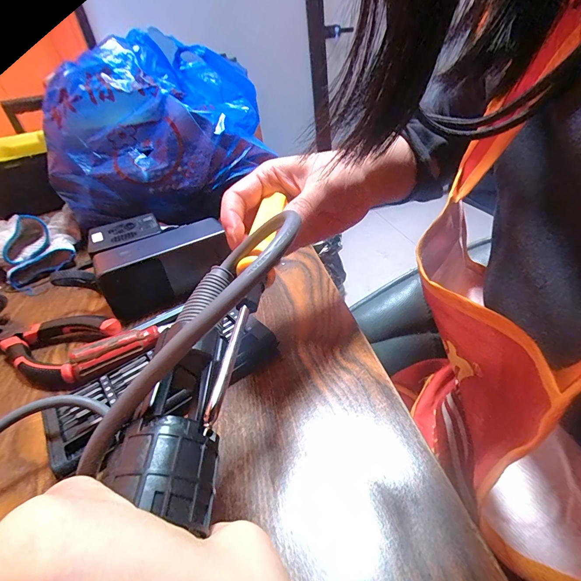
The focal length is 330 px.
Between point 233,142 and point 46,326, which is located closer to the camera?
point 46,326

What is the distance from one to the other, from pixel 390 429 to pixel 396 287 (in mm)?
375

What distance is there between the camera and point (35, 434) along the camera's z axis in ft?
0.73

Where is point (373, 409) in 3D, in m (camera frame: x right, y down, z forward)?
(0.053, 0.075, 0.212)

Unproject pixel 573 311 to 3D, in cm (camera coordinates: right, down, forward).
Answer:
(13.5, 1.0, 15.9)

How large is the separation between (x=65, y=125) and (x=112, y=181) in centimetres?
7.7

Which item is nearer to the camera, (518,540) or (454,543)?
(454,543)

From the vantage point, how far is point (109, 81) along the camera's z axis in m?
0.39

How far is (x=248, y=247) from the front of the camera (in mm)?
175

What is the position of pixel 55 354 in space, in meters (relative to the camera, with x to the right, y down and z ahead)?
(-0.206, 0.056, 0.294)

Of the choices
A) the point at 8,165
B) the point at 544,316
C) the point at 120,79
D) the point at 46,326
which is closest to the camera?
the point at 544,316

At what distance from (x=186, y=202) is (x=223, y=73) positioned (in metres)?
0.23

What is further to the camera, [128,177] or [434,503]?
[128,177]

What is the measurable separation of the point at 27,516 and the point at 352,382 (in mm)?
187

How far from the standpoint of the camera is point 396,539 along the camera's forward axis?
0.15 meters

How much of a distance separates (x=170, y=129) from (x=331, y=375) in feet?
1.11

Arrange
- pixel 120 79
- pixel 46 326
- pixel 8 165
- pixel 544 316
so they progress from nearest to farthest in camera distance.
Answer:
pixel 544 316 → pixel 46 326 → pixel 120 79 → pixel 8 165

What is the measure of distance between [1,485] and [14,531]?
0.19m

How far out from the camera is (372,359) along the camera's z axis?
0.799 feet

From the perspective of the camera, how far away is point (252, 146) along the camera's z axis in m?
0.47

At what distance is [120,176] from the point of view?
40.8 centimetres

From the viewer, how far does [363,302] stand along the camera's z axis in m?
0.55

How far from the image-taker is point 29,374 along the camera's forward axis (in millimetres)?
261
